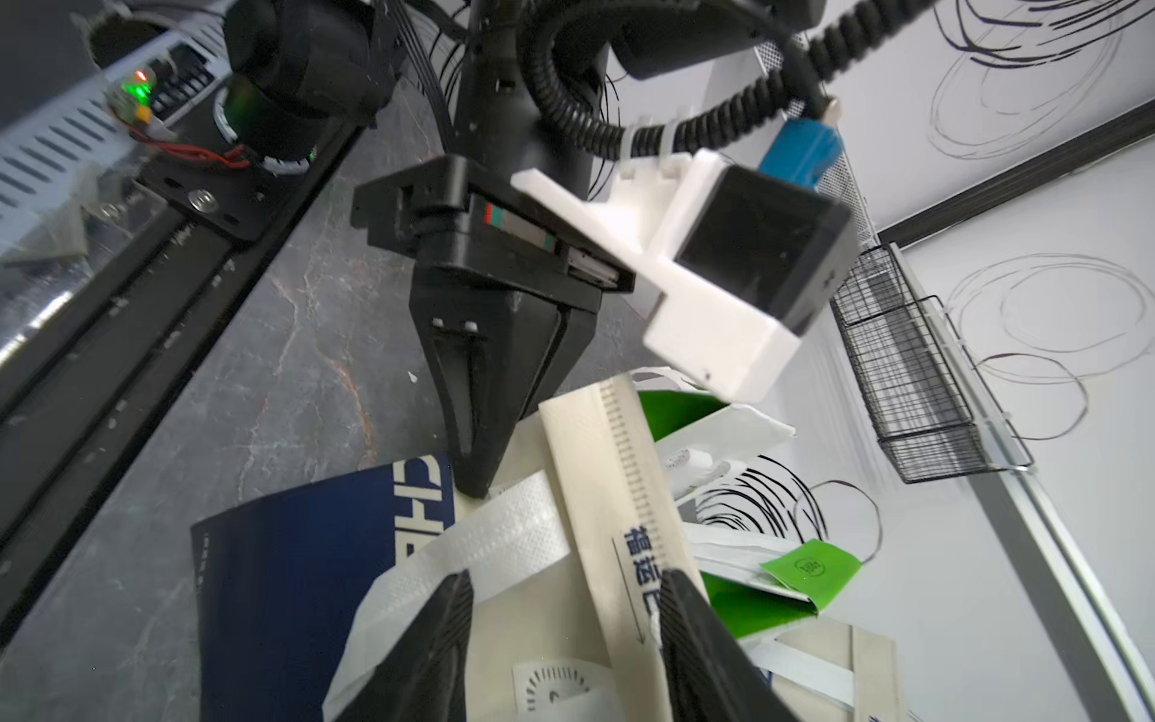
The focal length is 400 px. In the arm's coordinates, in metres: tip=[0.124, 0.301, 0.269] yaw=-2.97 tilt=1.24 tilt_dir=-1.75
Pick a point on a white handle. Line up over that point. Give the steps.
White handle: at (494, 536)
Going straight down, the gripper lands at: (401, 616)
Error right in the picture ≈ 0.003 m
Error up in the picture ≈ 0.018 m
Picture right, in the arm's axes = (cos(yaw), sin(yaw)) = (cos(-2.97), sin(-2.97)) = (-0.985, -0.171)
Picture up, in the arm's axes = (-sin(yaw), cos(yaw)) = (0.171, -0.985)
Move = error right · picture right + error up · picture up = 0.003 · (-0.985, -0.171) + 0.018 · (0.171, -0.985) = (0.000, -0.018) m
New position = tip + move = (0.124, 0.301) + (0.000, -0.018) = (0.124, 0.283) m
Length of the move = √(0.000² + (-0.018)²) = 0.018 m
Lined up before the move (within 0.02 m)? 0.018 < 0.02, so yes
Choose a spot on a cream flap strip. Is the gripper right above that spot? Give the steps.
Cream flap strip: at (618, 500)
Going straight down, the gripper lands at: (401, 616)
Error right in the picture ≈ 0.017 m
Error up in the picture ≈ 0.023 m
Picture right, in the arm's axes = (cos(yaw), sin(yaw)) = (cos(-2.97), sin(-2.97)) = (-0.985, -0.171)
Picture up, in the arm's axes = (-sin(yaw), cos(yaw)) = (0.171, -0.985)
Move = error right · picture right + error up · picture up = 0.017 · (-0.985, -0.171) + 0.023 · (0.171, -0.985) = (-0.013, -0.026) m
New position = tip + move = (0.124, 0.301) + (-0.013, -0.026) = (0.111, 0.275) m
Length of the move = √((-0.013)² + (-0.026)²) = 0.029 m
Lined up (within 0.02 m)? 0.029 ≥ 0.02, so no
